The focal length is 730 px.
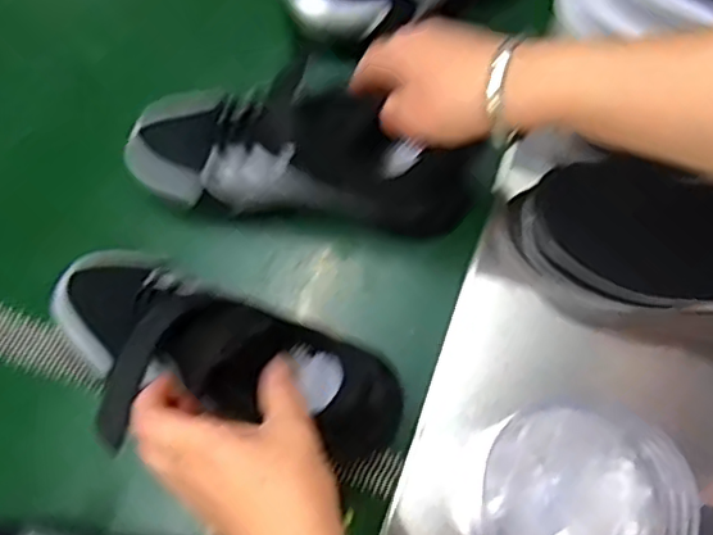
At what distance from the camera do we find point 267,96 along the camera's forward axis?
0.45 meters

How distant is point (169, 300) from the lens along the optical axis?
421 mm

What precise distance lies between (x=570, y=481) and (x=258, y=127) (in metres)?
0.28

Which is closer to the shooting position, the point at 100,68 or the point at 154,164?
the point at 154,164

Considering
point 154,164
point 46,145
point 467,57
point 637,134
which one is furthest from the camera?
point 46,145

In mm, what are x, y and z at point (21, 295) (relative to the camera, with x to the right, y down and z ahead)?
(-230, 20, 505)

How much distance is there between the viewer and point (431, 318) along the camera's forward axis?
0.48 meters

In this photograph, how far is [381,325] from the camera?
47.2 cm

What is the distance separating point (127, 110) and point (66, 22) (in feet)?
0.25

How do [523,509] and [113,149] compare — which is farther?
[113,149]

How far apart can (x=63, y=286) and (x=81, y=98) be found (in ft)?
0.52

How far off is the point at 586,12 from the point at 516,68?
0.534 ft

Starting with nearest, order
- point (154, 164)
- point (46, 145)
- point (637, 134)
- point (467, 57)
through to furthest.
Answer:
point (637, 134), point (467, 57), point (154, 164), point (46, 145)

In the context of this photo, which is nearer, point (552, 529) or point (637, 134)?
point (637, 134)

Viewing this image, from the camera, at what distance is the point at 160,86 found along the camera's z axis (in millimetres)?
545

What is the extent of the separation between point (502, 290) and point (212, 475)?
0.23 m

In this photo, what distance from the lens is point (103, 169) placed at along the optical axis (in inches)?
20.87

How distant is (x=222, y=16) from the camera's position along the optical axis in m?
0.55

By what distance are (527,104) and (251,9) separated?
0.28 metres

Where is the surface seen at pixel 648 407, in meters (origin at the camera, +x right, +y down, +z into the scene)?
(0.202, 0.097, 0.499)

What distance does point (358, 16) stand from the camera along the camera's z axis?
51.2 cm

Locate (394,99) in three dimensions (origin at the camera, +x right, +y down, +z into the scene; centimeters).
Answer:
(2.1, -9.1, 40.1)

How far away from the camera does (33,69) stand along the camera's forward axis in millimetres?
534
